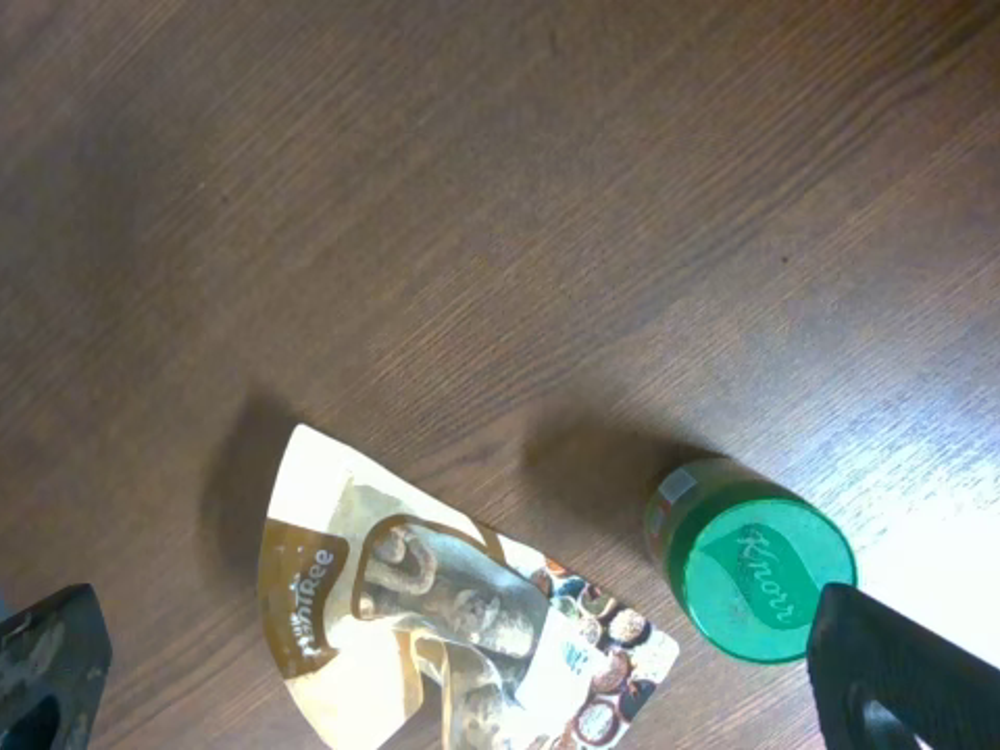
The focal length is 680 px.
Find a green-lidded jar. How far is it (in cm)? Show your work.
Location: (751, 551)
Edge pixels: (694, 622), (789, 489)
Apparent size = sqrt((789 - 694)^2 + (622 - 489)^2) = 163 px
Physical size ≈ 6.2 cm
Depth = focal length * physical size / apparent size = 680 * 6.2 / 163 = 25.9 cm
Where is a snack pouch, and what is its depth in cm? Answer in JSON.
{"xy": [403, 594], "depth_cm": 31.3}
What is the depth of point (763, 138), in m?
0.323
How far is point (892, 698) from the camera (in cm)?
7.7
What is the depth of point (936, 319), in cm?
32.2
